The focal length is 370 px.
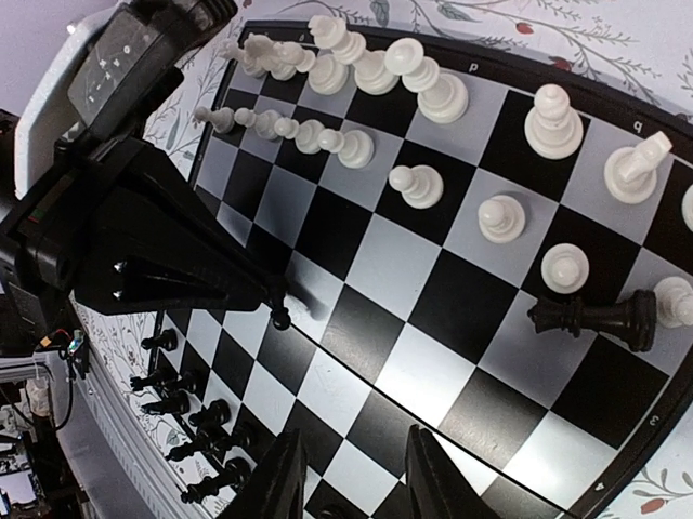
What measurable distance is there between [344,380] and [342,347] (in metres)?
0.015

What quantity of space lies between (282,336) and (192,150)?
0.161 m

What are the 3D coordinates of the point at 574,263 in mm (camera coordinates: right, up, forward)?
(69, -2, 98)

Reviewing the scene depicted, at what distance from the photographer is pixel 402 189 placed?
11.6 cm

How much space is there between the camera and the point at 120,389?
1.129 ft

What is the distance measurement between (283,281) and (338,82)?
0.092m

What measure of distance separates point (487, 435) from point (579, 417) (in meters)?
0.035

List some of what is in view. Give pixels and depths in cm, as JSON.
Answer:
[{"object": "black pawn", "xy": [282, 317], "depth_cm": 15.9}]

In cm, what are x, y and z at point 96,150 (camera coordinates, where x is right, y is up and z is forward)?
(-10.3, 4.4, 12.3)

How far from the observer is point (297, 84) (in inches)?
6.63

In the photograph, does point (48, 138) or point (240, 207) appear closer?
point (48, 138)

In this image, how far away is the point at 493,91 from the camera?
117mm

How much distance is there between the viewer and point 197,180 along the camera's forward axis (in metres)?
0.215

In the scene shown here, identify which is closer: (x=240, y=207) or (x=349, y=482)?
(x=349, y=482)

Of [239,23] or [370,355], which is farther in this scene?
[239,23]

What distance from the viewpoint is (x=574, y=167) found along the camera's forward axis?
10.3 cm

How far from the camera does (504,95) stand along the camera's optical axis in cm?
11.5

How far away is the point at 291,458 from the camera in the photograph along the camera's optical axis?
8.1cm
